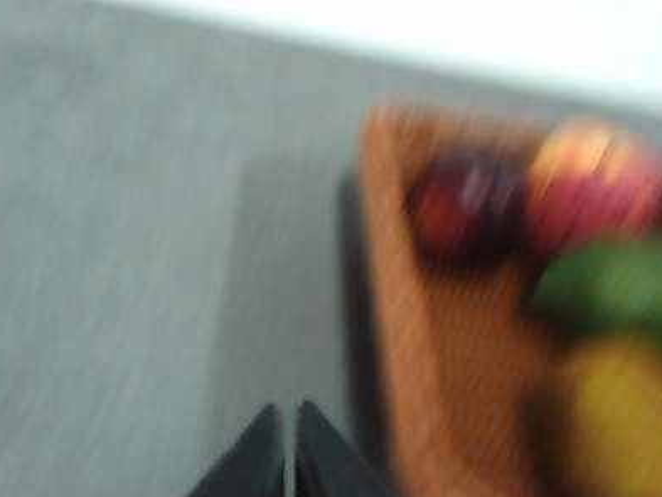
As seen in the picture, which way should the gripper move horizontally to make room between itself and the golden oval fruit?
Left
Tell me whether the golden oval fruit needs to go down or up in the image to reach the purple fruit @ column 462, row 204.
Up
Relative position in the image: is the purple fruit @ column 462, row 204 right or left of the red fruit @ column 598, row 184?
Left
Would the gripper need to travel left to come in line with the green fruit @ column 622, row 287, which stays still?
Nope
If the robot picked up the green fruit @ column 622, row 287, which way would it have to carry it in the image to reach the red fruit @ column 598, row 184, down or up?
Up
